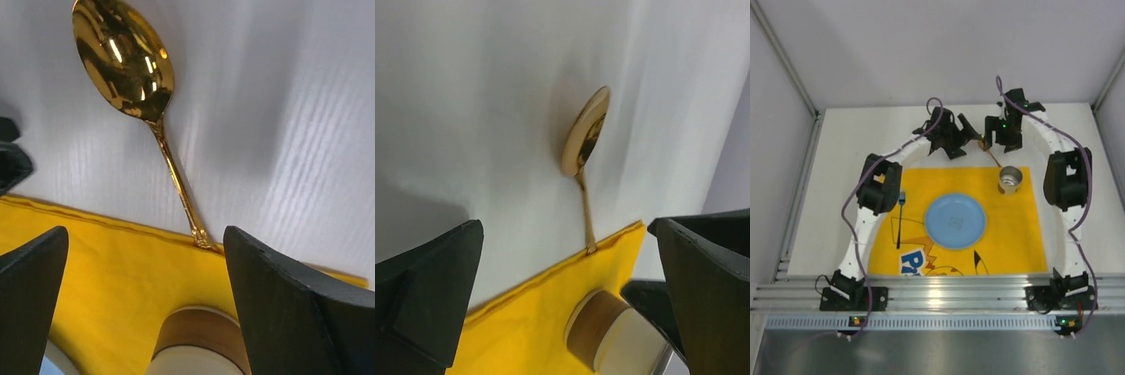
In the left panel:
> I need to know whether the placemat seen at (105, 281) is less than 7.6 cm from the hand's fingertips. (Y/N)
N.
